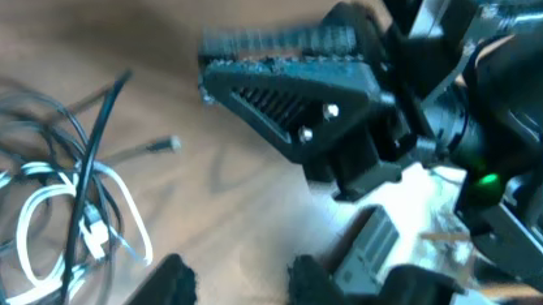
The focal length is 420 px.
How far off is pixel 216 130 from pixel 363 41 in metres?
0.300

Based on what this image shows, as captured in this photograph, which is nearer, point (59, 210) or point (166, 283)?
point (166, 283)

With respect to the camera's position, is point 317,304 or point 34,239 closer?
point 317,304

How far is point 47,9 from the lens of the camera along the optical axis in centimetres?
38.8

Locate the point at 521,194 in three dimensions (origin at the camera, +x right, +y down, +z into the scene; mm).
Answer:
(137, 23, 242)

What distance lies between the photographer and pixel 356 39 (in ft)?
0.704

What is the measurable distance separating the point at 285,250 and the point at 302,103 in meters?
0.344

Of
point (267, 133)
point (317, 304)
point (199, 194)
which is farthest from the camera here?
point (199, 194)

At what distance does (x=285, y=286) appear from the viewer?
1.660ft

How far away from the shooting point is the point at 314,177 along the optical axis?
23.2cm

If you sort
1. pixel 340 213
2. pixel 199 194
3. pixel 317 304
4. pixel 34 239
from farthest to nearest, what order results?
pixel 340 213
pixel 199 194
pixel 34 239
pixel 317 304

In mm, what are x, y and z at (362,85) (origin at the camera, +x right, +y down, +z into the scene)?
(41, -30, 193)

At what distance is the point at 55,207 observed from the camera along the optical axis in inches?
13.87

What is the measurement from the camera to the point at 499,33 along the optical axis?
7.23 inches

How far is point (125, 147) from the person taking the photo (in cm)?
41.0

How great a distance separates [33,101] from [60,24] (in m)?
0.087

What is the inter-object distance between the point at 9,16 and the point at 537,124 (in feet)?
1.359

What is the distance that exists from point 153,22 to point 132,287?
28.4 cm

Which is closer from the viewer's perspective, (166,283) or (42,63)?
(166,283)

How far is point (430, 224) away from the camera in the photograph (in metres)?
0.753

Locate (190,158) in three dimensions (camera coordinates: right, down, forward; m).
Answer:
(-0.089, 0.006, 0.459)

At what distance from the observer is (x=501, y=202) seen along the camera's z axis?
0.788 ft
